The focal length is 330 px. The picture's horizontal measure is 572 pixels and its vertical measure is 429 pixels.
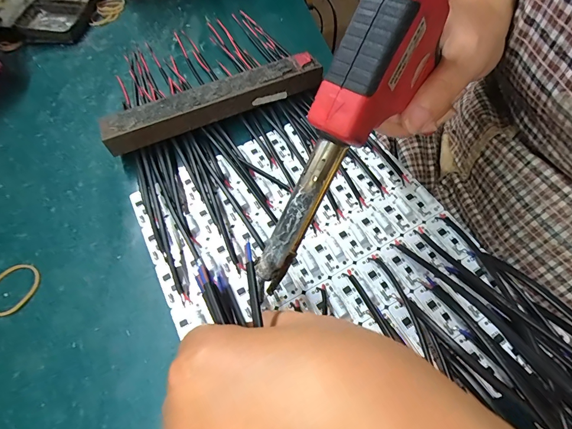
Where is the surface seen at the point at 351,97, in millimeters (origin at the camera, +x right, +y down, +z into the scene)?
(30, -54, 149)

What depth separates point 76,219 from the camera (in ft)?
0.87

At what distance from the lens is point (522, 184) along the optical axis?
9.78 inches

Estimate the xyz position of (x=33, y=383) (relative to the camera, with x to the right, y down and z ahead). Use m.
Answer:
(-0.148, 0.100, 0.205)

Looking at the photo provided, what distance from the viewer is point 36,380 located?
0.674ft

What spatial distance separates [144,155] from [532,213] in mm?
311

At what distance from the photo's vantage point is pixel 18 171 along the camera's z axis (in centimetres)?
29.9

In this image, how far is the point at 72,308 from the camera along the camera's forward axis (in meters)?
0.23

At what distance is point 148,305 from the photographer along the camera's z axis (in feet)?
0.73

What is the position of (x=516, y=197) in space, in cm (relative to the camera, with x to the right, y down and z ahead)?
(18.4, -1.3, 25.0)

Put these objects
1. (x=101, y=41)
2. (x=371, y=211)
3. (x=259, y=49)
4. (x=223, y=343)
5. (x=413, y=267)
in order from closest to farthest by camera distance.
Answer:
(x=223, y=343)
(x=413, y=267)
(x=371, y=211)
(x=259, y=49)
(x=101, y=41)

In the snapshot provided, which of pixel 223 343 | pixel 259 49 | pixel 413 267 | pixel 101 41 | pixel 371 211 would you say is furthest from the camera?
pixel 101 41

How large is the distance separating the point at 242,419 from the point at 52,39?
0.48m

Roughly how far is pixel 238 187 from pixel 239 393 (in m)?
0.18

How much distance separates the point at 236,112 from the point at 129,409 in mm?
227

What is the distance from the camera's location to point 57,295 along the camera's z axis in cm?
23.4

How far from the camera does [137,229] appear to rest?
0.25m

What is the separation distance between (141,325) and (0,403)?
83mm

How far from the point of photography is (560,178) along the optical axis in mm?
227

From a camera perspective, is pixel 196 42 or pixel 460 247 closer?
pixel 460 247

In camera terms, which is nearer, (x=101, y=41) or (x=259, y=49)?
(x=259, y=49)

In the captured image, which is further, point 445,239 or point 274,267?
point 445,239

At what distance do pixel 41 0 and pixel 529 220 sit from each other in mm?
586
